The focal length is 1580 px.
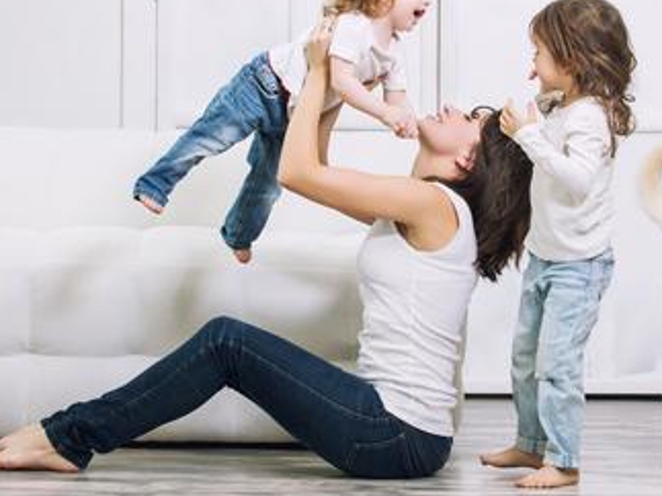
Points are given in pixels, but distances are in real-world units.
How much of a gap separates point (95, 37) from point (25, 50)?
0.74 ft

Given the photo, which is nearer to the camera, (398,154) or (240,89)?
(240,89)

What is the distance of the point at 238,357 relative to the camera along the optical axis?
2.90 meters

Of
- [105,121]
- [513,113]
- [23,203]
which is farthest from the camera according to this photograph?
[105,121]

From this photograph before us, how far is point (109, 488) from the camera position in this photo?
289 cm

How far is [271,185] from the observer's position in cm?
325

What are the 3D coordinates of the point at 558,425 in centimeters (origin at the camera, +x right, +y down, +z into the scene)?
(44, 34, 304)

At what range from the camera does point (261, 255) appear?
3.43 metres

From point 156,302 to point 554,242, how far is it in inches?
34.8

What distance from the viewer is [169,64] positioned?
4881 mm

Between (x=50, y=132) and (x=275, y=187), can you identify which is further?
(x=50, y=132)

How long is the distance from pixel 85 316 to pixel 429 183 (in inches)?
34.8

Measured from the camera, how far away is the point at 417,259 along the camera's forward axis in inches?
116

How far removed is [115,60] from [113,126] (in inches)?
8.0

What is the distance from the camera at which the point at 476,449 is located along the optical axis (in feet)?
11.6

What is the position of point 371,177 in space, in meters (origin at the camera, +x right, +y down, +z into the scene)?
(0.08, -0.13, 2.90)

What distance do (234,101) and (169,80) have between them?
170 cm

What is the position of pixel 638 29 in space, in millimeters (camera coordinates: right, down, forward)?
(924, -656, 4711)

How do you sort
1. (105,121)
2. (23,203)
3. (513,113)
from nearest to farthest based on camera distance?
1. (513,113)
2. (23,203)
3. (105,121)

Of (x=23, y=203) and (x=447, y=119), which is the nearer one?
(x=447, y=119)

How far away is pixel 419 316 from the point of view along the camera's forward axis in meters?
2.93

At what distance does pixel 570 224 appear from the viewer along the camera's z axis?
3.07 metres

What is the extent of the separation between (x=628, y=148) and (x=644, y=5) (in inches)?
17.1
